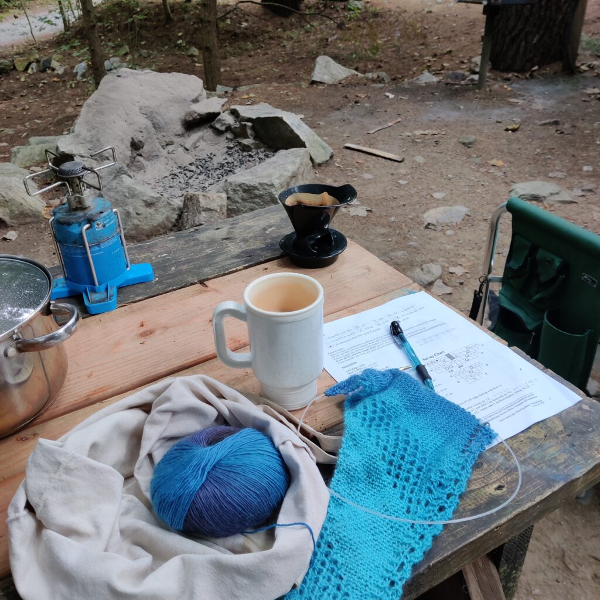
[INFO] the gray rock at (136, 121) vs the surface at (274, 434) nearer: the surface at (274, 434)
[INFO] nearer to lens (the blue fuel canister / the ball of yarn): the ball of yarn
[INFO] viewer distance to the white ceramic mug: 31.8 inches
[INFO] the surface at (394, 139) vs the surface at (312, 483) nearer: the surface at (312, 483)
